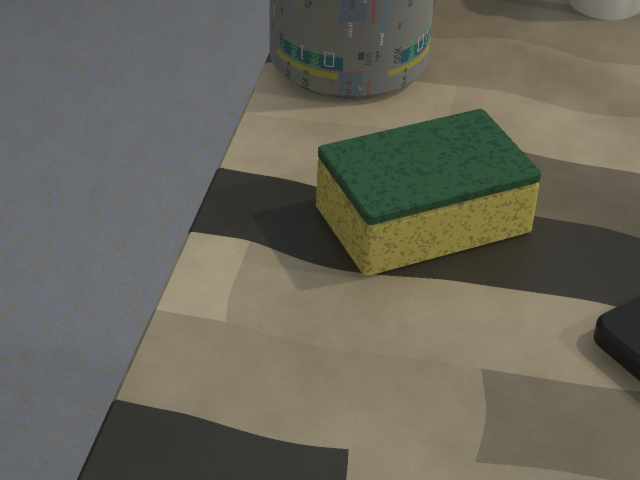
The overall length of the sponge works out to 101 mm.
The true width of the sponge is 66 mm.
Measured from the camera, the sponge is 588 mm away.
